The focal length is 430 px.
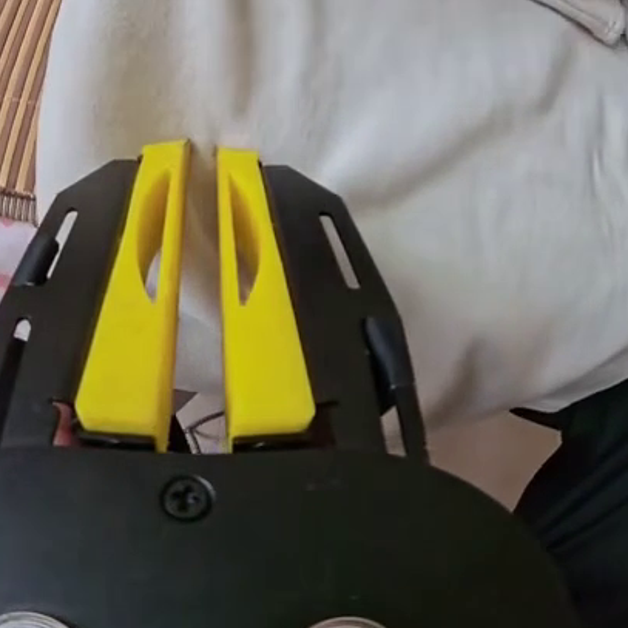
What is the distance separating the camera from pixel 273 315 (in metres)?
0.08

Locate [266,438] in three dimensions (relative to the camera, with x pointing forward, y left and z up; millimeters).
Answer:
(72, 7, -20)

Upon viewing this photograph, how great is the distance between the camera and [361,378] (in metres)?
0.08

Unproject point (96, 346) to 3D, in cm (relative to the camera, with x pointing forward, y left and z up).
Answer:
(7.1, 3.7, -0.7)

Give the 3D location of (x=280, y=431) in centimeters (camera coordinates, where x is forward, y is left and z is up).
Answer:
(7.2, 0.5, -1.9)

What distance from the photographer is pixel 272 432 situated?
0.07 m

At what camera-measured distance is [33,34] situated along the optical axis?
13.9 cm

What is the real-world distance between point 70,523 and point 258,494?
24 mm

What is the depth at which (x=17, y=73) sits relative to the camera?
13.9 centimetres

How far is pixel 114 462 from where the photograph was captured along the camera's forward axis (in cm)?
5.6

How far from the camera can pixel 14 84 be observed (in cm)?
13.9

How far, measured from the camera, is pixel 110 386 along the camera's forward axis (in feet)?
0.22

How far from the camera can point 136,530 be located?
0.170 ft

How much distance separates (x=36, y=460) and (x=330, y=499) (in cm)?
4.0
